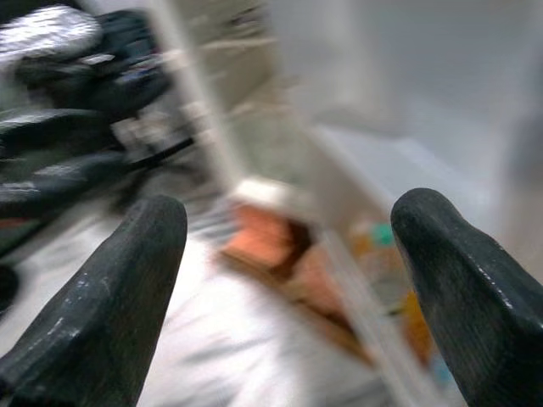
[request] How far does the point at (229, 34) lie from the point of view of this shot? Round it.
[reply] 83 cm
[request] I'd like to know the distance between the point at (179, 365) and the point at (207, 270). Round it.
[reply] 31 cm
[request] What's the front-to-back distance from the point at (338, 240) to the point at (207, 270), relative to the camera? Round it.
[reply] 57 cm
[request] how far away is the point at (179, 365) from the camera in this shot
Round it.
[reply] 92 cm
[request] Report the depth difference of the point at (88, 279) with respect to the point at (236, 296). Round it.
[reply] -96 cm
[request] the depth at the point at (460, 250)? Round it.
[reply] 7 cm
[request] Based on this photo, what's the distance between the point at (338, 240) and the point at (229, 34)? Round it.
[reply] 57 cm
